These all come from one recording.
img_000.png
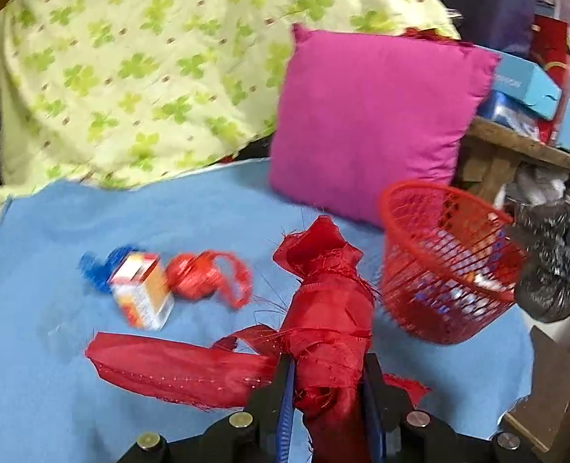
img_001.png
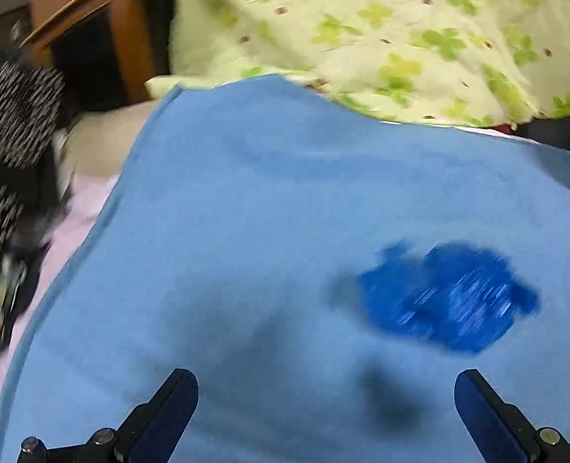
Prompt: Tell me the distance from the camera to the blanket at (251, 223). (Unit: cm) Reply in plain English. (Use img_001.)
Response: Roughly 29.1 cm from the viewpoint.

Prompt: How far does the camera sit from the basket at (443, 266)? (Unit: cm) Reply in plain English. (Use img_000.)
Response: The depth is 25.5 cm.

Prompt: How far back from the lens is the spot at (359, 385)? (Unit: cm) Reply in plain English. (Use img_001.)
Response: Roughly 15.8 cm.

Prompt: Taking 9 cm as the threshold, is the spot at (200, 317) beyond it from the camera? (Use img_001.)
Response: Yes

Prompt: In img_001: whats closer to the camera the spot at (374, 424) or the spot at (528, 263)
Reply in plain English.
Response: That's the spot at (374, 424).

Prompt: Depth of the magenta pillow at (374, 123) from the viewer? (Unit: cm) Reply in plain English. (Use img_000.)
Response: Estimated at 44.8 cm.

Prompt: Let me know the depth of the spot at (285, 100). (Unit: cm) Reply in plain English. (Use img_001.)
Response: It's about 41.8 cm away.

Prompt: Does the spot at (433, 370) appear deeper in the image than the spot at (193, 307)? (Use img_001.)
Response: No

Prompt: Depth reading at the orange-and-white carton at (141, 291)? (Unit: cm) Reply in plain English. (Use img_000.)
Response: Maybe 30.9 cm.

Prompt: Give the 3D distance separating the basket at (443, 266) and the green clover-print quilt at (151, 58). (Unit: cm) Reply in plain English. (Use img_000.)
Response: Straight line: 102.8 cm.

